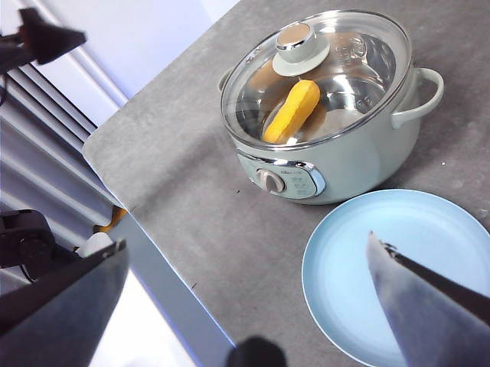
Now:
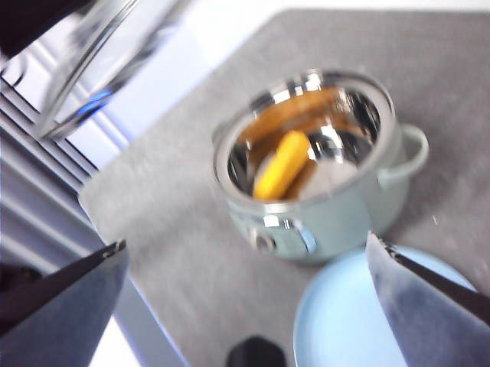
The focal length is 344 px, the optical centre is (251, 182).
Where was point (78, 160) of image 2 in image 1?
[78, 119]
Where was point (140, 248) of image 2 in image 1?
[147, 197]
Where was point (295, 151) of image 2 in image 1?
[306, 95]
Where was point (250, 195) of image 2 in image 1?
[260, 139]
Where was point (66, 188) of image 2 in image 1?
[66, 147]
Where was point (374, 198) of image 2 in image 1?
[386, 137]
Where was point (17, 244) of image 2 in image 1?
[20, 202]
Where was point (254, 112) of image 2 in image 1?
[265, 55]
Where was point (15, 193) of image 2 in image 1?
[16, 151]
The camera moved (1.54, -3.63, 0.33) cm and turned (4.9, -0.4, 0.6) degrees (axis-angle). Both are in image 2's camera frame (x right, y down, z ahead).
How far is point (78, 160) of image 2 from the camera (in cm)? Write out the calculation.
Match in image 1: (78, 119)
Lens distortion: small
With the camera's turn undone = (78, 119) rotated by (-4.9, 0.4, -0.6) degrees = (82, 151)
Parallax in y = 151 - 160 = -9 px, too small to triangulate
Depth ≈ 146.0 cm
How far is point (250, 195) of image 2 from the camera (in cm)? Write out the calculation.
Match in image 1: (260, 139)
Lens distortion: small
With the camera's turn undone = (260, 139) rotated by (-4.9, 0.4, -0.6) degrees = (262, 169)
Parallax in y = 169 - 195 = -26 px
Pixels from centre = 169 - 182 = -13 px
Depth = (focal length × move down - pixels from centre × move ahead) / parallax = (344 × (-3.63) - (-13) × 0.33) / (-26) = (-1248.72 - (-4.29)) / (-26) = -1244.43 / (-26) = 47.9 cm
